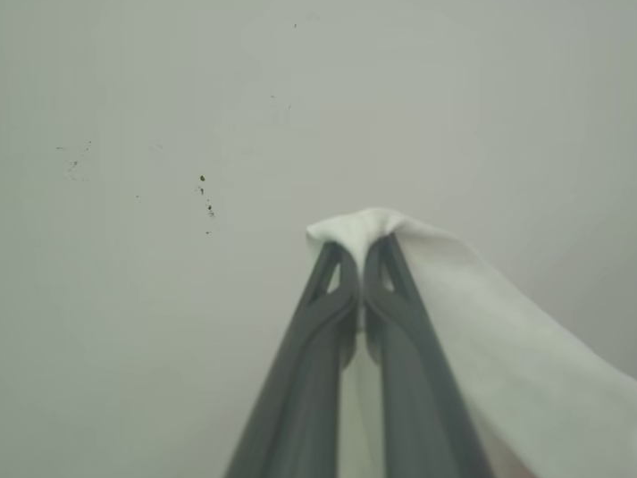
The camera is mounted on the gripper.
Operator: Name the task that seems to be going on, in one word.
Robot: Wiping
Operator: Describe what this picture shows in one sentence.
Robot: A dark grey two-fingered gripper pinches a piece of white cloth in front of a plain pale surface with a few dark specks on it.
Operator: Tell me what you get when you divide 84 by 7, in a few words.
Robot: It is 12.
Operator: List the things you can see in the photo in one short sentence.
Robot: A dark grey gripper, a white cloth and a pale surface with small dark marks.
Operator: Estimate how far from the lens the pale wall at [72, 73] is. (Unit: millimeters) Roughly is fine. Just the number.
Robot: 386
